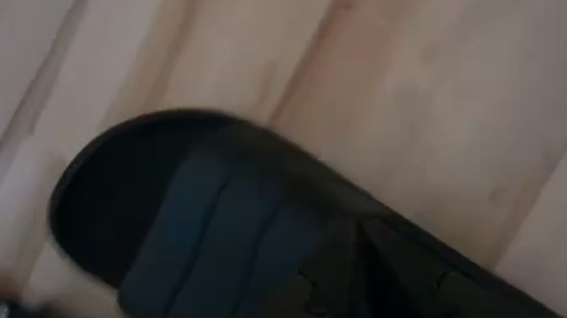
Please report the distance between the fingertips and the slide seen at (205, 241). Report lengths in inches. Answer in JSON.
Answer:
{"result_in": 3.4}
